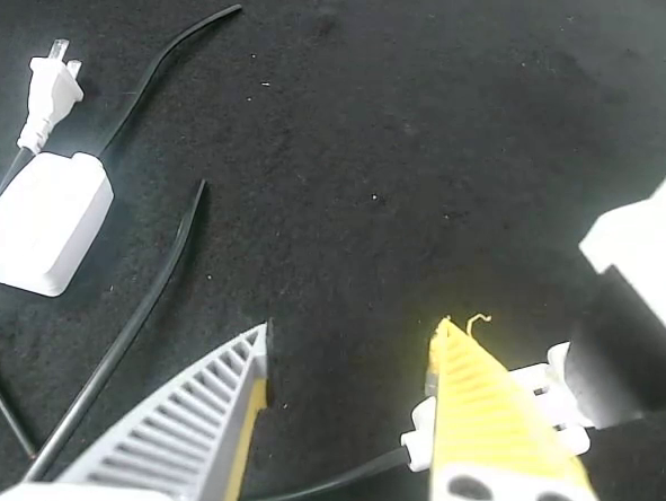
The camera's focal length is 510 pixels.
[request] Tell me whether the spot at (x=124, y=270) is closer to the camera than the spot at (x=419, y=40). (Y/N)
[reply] Y
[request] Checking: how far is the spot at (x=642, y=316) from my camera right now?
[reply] 7.9 centimeters
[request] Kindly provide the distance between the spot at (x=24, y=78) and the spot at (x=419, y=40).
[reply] 19.8 centimeters
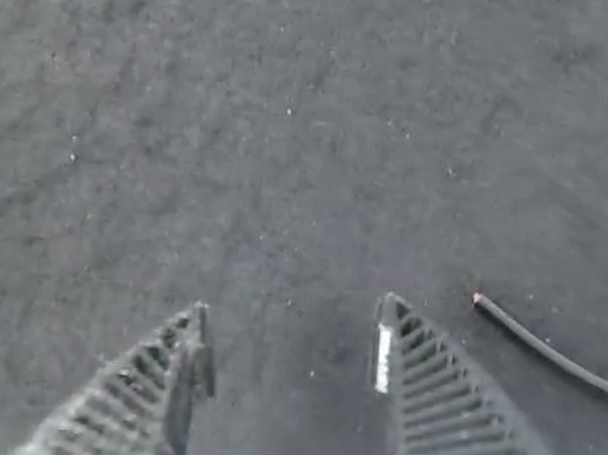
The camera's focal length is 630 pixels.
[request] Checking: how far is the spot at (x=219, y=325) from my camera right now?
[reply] 15.7 centimeters
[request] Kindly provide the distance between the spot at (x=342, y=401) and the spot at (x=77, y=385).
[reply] 6.5 centimeters
